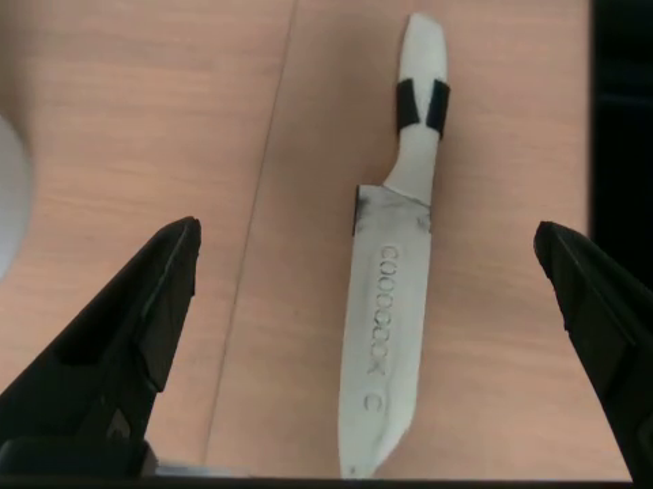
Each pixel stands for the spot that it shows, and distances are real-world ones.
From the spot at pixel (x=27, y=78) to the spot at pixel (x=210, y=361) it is 25.2 cm.
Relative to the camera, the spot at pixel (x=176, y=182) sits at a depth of 29.8 cm.
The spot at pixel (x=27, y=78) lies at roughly 32.8 cm from the camera.
